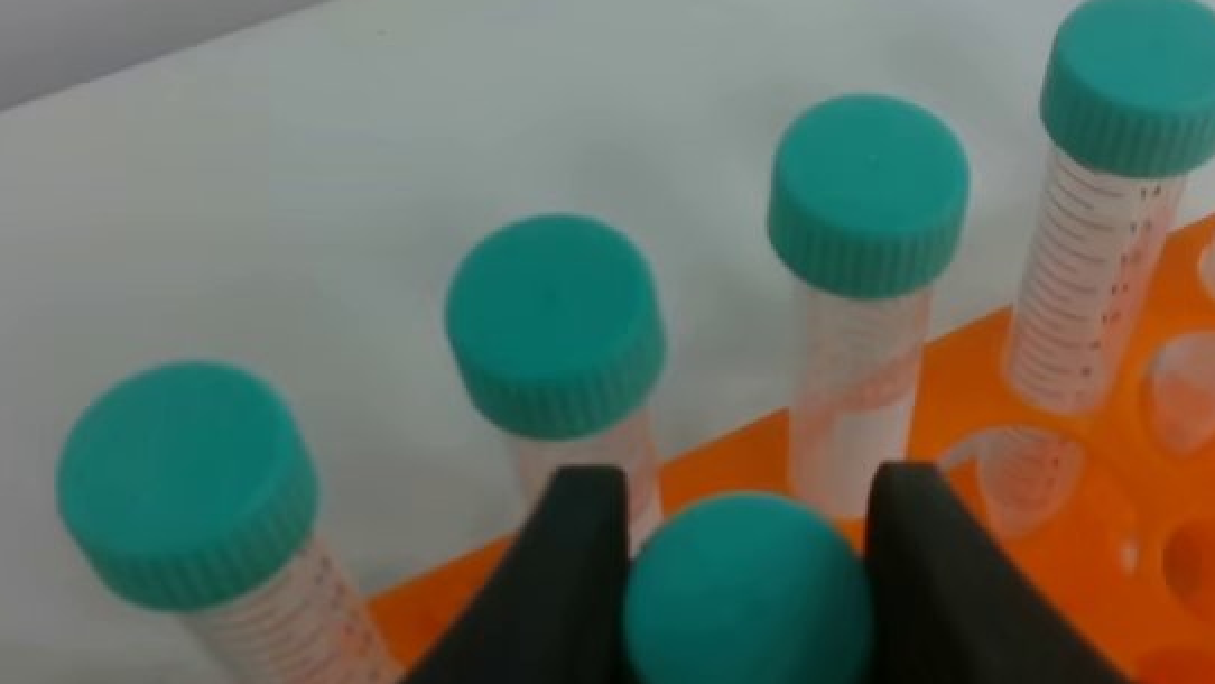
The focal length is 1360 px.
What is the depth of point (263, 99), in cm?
31.8
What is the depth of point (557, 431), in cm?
12.9
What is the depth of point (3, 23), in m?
0.310
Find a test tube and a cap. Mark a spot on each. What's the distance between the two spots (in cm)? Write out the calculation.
Test tube: pixel (189, 494), depth ≈ 11.8 cm
Cap: pixel (552, 306), depth ≈ 12.6 cm
Gap across the image ≈ 3.4 cm
Depth gap = 12.6 - 11.8 = 0.8 cm
Total distance = √(gap across the image² + depth gap²) = √(3.4² + 0.8²) = 3.5 cm
